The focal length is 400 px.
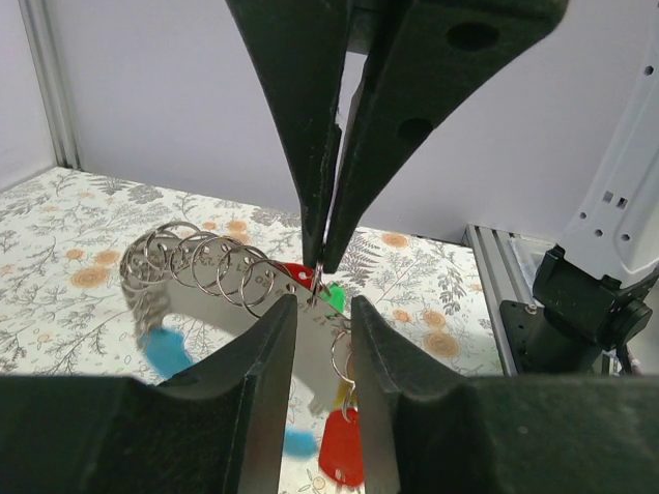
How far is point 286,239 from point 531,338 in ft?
1.108

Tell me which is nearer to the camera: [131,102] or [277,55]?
[277,55]

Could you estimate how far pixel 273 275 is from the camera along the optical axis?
157 millimetres

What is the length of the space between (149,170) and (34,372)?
474mm

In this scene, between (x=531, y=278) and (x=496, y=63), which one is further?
(x=531, y=278)

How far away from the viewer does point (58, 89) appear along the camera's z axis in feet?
2.225

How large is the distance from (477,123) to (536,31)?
2.006 feet

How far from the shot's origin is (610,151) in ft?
0.987

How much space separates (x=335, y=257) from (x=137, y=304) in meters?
0.093

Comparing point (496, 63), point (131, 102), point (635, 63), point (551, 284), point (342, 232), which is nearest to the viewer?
point (496, 63)

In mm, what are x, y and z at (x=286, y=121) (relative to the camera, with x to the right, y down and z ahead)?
(-10, -30, 96)

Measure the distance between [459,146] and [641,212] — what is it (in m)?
0.376

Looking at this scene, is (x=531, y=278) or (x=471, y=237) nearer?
(x=531, y=278)

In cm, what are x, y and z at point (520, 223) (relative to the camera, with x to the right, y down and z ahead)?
(32.9, -4.1, 68.9)

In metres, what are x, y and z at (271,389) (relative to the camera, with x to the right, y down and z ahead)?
(-0.013, 0.031, 0.088)

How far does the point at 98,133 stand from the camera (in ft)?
2.366

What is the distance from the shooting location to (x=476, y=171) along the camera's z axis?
0.655 metres

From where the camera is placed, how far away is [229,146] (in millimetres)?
697

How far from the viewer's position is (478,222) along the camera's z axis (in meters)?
0.699

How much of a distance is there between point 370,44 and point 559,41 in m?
0.608

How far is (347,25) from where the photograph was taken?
0.068 meters

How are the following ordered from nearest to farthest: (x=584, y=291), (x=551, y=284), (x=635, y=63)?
(x=584, y=291)
(x=551, y=284)
(x=635, y=63)

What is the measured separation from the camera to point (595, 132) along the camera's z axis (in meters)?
0.600
